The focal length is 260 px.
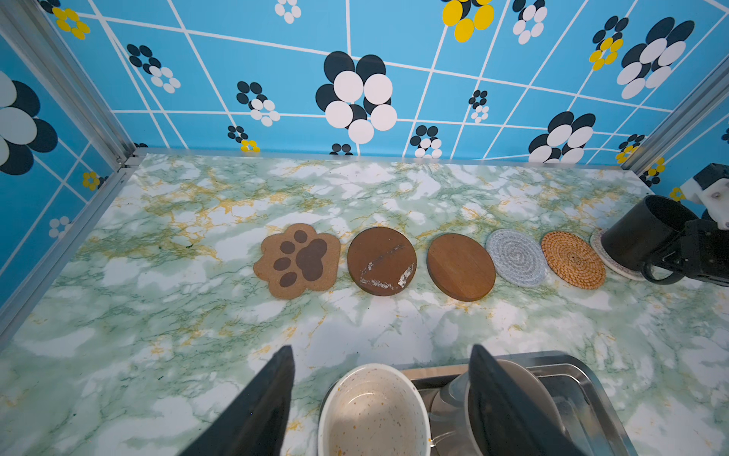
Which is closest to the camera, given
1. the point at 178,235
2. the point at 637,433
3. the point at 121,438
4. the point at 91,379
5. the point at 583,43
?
the point at 121,438

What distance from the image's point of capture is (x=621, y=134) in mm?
624

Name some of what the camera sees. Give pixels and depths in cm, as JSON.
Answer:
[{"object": "black mug", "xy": [644, 233], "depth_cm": 40.5}, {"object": "paw coaster", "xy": [297, 260], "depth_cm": 38.3}, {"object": "cream-white mug", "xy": [372, 410], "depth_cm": 28.2}, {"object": "pale coaster", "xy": [620, 269], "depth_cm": 43.9}]

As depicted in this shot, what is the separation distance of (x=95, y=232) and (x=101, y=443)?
0.271m

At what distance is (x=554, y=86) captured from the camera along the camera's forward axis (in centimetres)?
52.4

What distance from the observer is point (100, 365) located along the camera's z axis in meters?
0.285

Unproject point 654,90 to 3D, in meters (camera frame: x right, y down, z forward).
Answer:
(0.588, -0.242, 0.547)

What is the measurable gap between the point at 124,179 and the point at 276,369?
22.65 inches

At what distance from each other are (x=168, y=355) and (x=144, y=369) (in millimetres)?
23

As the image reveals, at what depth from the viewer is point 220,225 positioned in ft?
1.357

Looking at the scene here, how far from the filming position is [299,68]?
0.455 m

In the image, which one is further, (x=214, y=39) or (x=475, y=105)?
(x=475, y=105)

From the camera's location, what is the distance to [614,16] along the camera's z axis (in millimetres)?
442

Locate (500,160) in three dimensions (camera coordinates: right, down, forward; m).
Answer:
(0.303, -0.120, 0.645)

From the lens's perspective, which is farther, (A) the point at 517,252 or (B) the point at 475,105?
(B) the point at 475,105

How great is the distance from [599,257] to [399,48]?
1.633 ft

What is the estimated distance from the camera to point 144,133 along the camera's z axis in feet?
1.666

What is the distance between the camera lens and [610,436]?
296 mm
